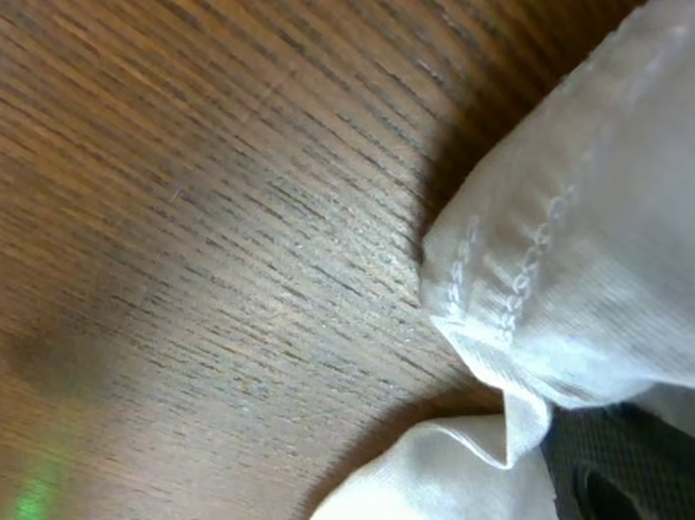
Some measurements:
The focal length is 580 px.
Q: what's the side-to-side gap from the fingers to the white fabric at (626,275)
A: 1.7 inches right
